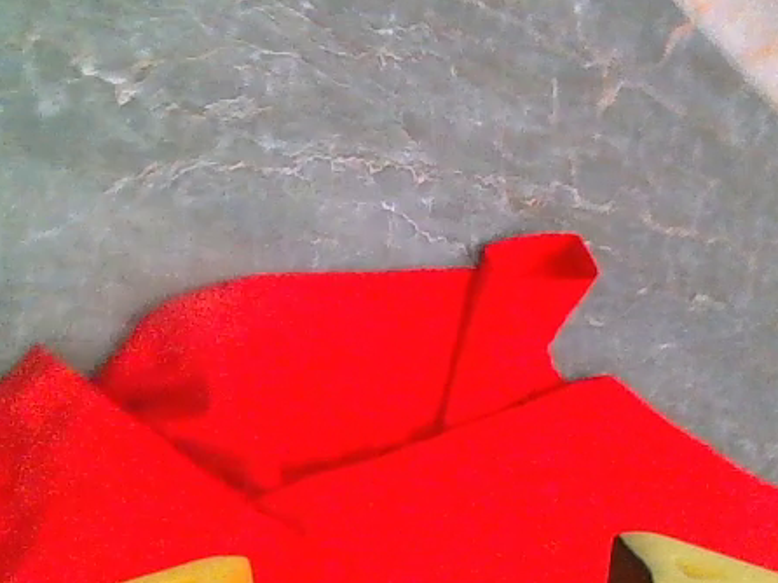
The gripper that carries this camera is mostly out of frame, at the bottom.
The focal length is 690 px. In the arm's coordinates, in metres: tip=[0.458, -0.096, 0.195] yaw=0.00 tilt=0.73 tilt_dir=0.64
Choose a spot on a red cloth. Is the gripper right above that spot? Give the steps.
Red cloth: at (395, 419)
Spot straight below the gripper: (141, 406)
Offset right in the picture ≈ 0.105 m
Offset up in the picture ≈ -0.018 m
Picture right, in the arm's axes = (cos(yaw), sin(yaw)) = (cos(0.00), sin(0.00)) = (1.000, 0.000)
Picture up, in the arm's axes = (-sin(yaw), cos(yaw)) = (0.000, 1.000)
Move = offset right × picture right + offset up × picture up = 0.105 × (1.000, 0.000) + (-0.018) × (0.000, 1.000) = (0.105, -0.018) m
Goal = tip + move = (0.458, -0.096) + (0.105, -0.018) = (0.563, -0.114) m
Length of the move = √(0.105² + (-0.018)²) = 0.107 m
Lined up (within 0.02 m)? 0.107 ≥ 0.02, so no
